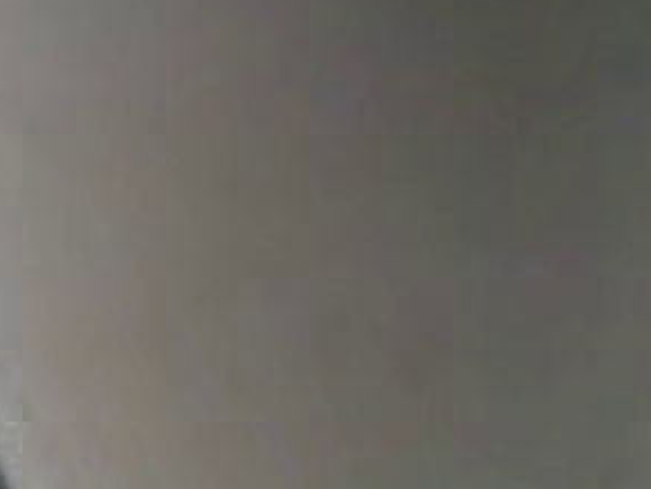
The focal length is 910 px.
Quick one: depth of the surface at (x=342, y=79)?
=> The camera is 4.2 cm from the surface at (x=342, y=79).
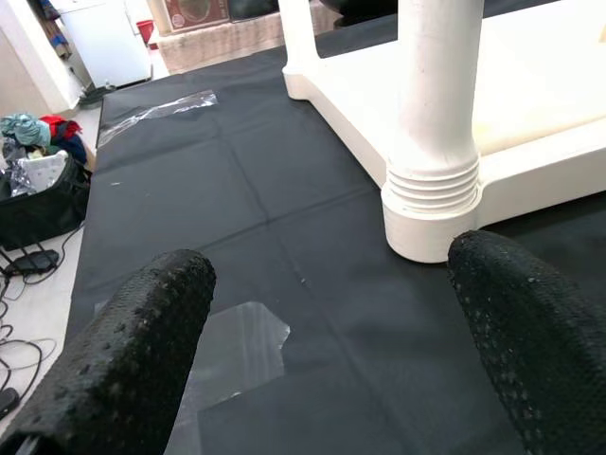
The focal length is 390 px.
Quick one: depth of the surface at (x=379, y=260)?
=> The camera is 23.0 cm from the surface at (x=379, y=260).
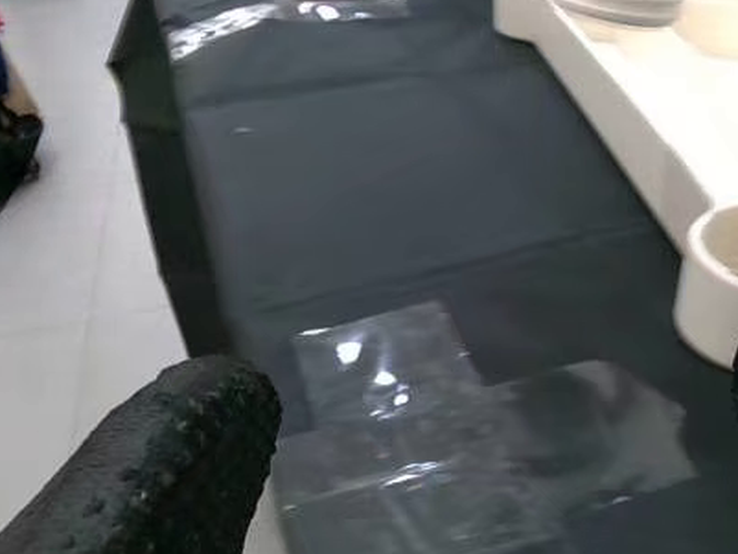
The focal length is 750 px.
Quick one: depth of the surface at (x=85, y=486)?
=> The camera is 6.9 cm from the surface at (x=85, y=486).
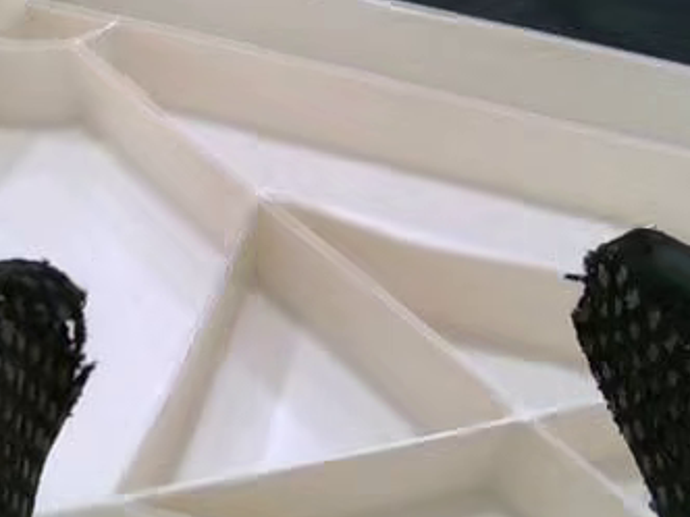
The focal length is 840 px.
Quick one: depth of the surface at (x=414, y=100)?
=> The camera is 26.1 cm from the surface at (x=414, y=100).
